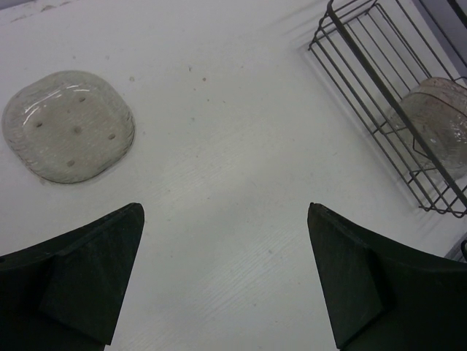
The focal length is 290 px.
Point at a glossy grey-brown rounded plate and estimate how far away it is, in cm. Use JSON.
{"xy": [68, 124], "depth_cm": 37.7}
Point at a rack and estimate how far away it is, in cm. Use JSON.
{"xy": [372, 47], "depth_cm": 55.6}
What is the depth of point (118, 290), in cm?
12.0
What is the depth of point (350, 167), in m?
0.496
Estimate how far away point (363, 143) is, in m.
0.512
